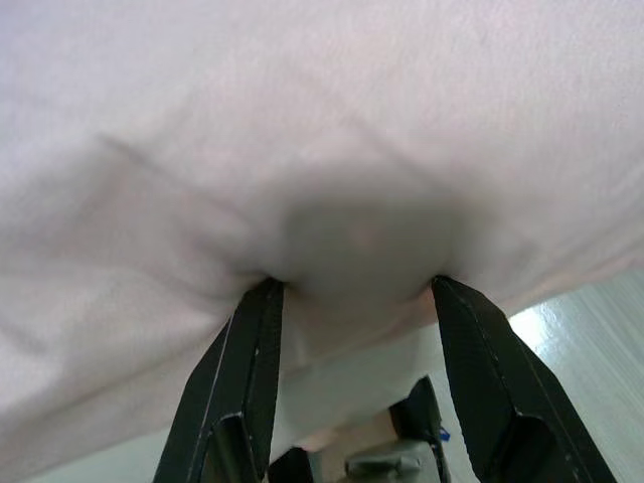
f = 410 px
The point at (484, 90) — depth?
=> 0.079 m
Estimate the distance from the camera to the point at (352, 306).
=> 0.088 m
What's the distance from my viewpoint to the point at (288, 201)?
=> 0.079 m
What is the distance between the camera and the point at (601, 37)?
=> 0.076 m
